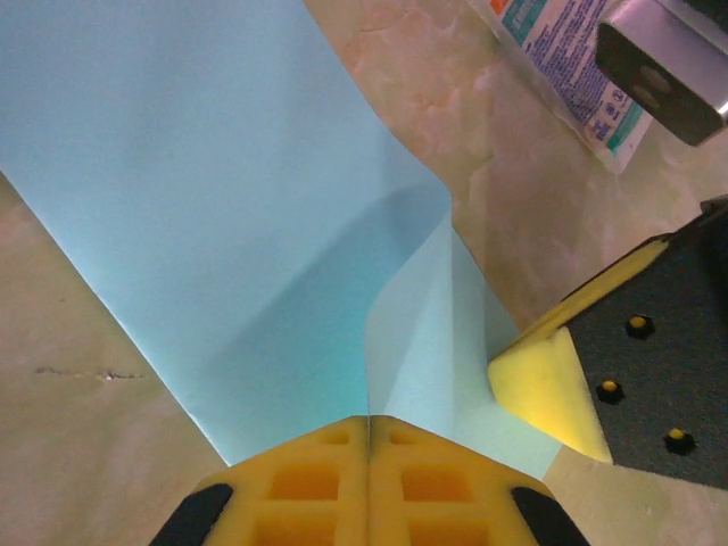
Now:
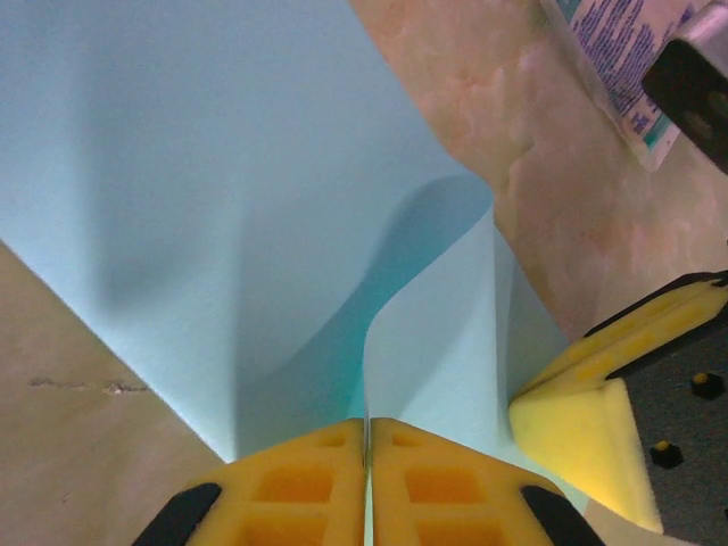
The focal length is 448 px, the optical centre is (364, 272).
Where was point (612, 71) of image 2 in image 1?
[568, 85]
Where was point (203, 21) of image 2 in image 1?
[178, 69]
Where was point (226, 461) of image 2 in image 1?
[206, 440]
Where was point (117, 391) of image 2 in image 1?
[108, 378]
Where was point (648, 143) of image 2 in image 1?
[612, 148]
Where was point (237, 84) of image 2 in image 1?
[209, 119]
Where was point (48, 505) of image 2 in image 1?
[49, 473]
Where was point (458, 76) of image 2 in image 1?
[415, 100]
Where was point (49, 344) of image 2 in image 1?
[50, 338]
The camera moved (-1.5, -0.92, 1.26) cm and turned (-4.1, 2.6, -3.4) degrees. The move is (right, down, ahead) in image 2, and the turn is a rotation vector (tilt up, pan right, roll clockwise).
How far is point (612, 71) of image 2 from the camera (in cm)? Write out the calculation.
Match in image 1: (568, 85)
Lens distortion: small
With the camera's turn undone = (568, 85) rotated by (4.1, -2.6, 3.4) degrees = (562, 63)
Shift in x = 562 - 612 = -50 px
Pixels from centre = 562 - 364 = 198 px
Depth = (focal length * move right - pixels from centre * move ahead) / shift = (448 * (-1.5) - 198 * 1.26) / (-50) = (-672 - 249.48) / (-50) = -921.48 / (-50) = 18.4 cm
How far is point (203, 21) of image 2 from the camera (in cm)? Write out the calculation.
Match in image 1: (178, 69)
Lens distortion: small
With the camera's turn undone = (178, 69) rotated by (4.1, -2.6, 3.4) degrees = (160, 12)
Shift in x = 160 - 203 = -43 px
Pixels from centre = 160 - 364 = -204 px
Depth = (focal length * move right - pixels from centre * move ahead) / shift = (448 * (-1.5) - (-204) * 1.26) / (-43) = (-672 - (-257.04)) / (-43) = -414.96 / (-43) = 9.7 cm
